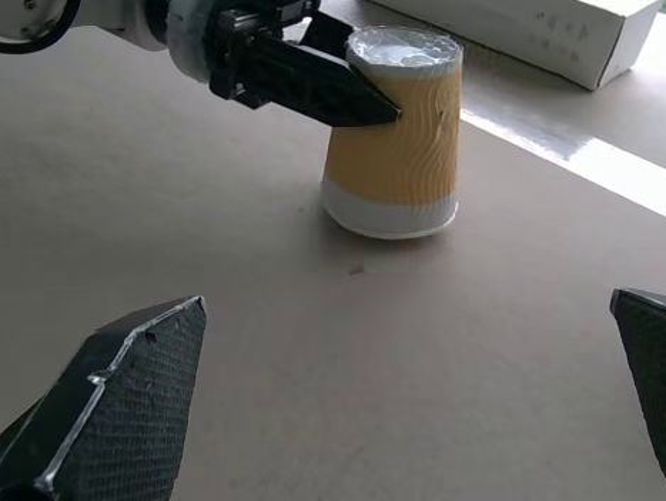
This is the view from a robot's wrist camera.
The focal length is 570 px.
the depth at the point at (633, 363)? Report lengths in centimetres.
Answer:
About 9.4 cm.
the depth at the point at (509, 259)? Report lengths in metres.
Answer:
Around 0.279 m.
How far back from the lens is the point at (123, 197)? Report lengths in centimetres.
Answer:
29.6 cm, roughly.
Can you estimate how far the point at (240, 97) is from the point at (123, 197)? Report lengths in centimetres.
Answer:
8.0 cm
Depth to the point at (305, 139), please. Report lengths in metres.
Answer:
Looks like 0.352 m.
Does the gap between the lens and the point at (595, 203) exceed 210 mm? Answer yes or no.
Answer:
Yes
